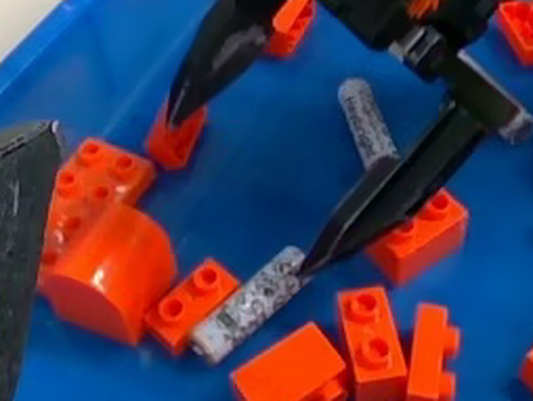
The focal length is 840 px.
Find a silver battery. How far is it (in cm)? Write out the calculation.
Location: (267, 290)
Edge pixels: (199, 353), (303, 258)
Span in pixels = sqrt((303 - 199)^2 + (353 - 258)^2) = 141 px
Actual span ≈ 4.3 cm
Depth = focal length * actual span / span in pixels = 840 * 4.3 / 141 = 25.6 cm
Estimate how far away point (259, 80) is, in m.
0.340
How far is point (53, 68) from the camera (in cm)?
28.2
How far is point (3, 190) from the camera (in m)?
0.083
